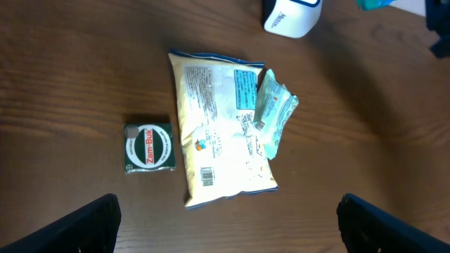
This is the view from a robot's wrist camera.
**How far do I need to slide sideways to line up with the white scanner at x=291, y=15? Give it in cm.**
11 to the right

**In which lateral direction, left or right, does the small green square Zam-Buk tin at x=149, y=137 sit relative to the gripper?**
left

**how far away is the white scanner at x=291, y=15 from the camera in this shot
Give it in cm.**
38

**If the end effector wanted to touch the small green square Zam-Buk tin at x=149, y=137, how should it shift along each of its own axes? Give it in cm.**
10 to the left, 7 down and 19 forward

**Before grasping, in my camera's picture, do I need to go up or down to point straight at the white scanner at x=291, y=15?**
up

